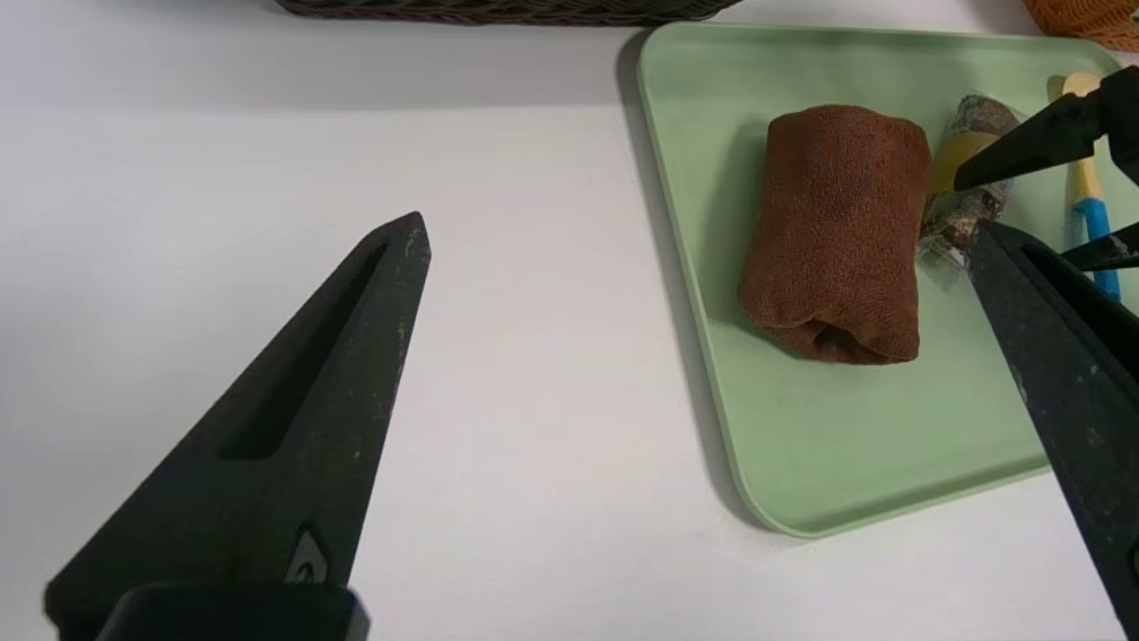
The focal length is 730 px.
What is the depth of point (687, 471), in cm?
31.9
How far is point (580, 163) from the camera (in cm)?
35.7
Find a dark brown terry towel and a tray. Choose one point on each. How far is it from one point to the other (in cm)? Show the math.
Dark brown terry towel: at (827, 278), depth ≈ 31.2 cm
Tray: at (858, 442), depth ≈ 35.0 cm
Difference across the image ≈ 8.3 cm
Depth difference = 35.0 − 31.2 = 3.8 cm
Straight-line distance = √(difference across the image² + depth difference²) = √(8.3² + 3.8²) = 9.1 cm
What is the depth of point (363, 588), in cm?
26.3
